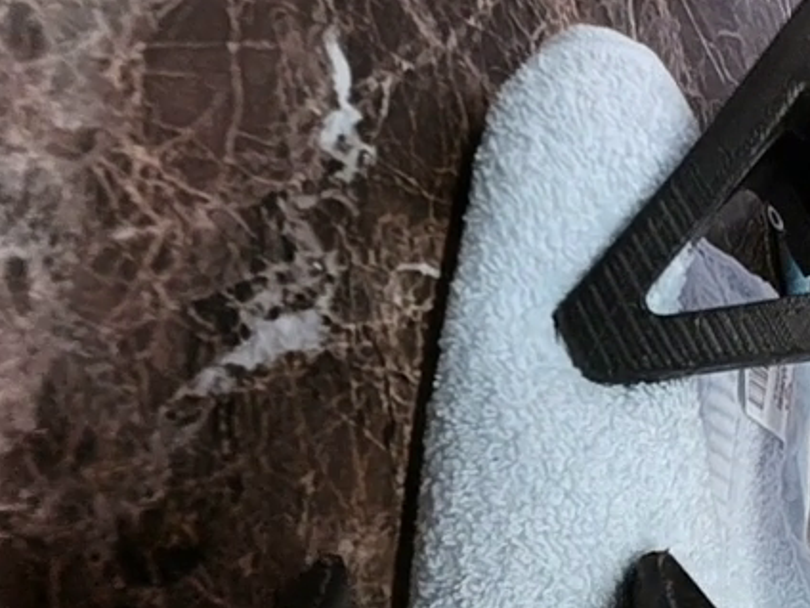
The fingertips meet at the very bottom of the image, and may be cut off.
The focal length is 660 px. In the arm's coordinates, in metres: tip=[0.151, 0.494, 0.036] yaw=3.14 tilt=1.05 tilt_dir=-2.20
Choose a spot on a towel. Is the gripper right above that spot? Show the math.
Towel: at (560, 477)
Where the gripper would land: (492, 586)
Offset right in the picture ≈ 0.010 m
Offset up in the picture ≈ 0.018 m
Picture right, in the arm's axes = (cos(yaw), sin(yaw)) = (cos(3.14), sin(3.14)) = (-1.000, 0.002)
Picture up, in the arm's axes = (-sin(yaw), cos(yaw)) = (-0.002, -1.000)
Move = offset right * picture right + offset up * picture up = 0.010 * (-1.000, 0.002) + 0.018 * (-0.002, -1.000) = (-0.010, -0.018) m
New position = tip + move = (0.151, 0.494) + (-0.010, -0.018) = (0.141, 0.476) m
Length of the move = sqrt((-0.010)^2 + (-0.018)^2) = 0.021 m
Lined up (within 0.02 m)? 0.021 >= 0.02, so no
